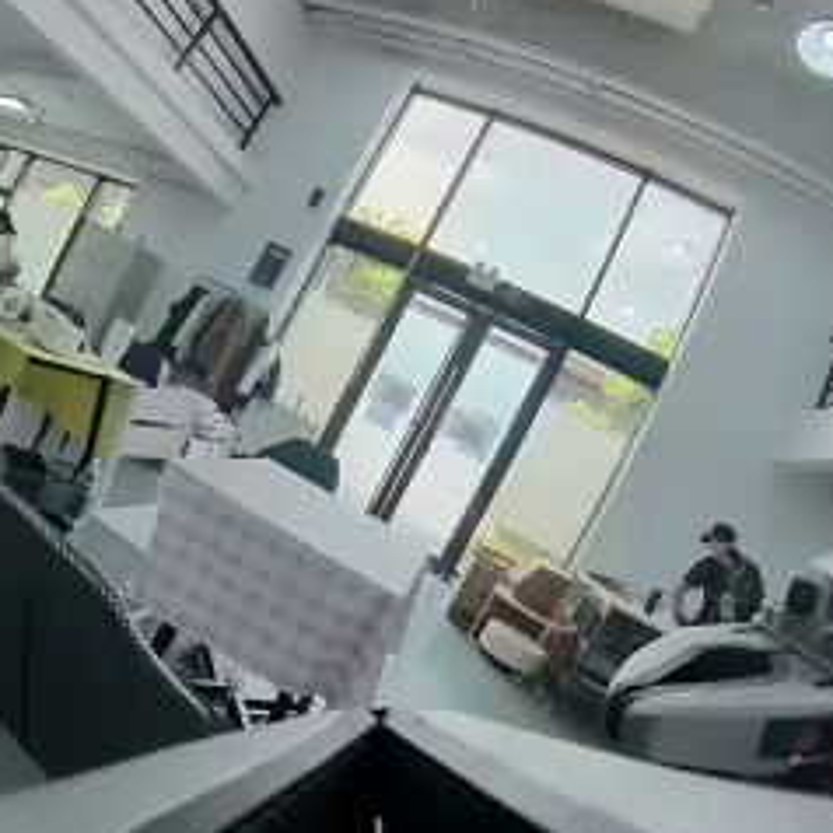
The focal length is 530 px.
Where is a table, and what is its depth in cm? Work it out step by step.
Pixel: (278, 579)
Edges: (159, 509), (398, 643)
Size in the image = √((398 - 159)² + (643 - 509)²) = 274 px
True size ≈ 69.6 cm
Depth = focal length × true size / size in the image = 530 × 69.6 / 274 = 134.6 cm
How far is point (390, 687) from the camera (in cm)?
251.9
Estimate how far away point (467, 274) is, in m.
4.89
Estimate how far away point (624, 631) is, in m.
3.08
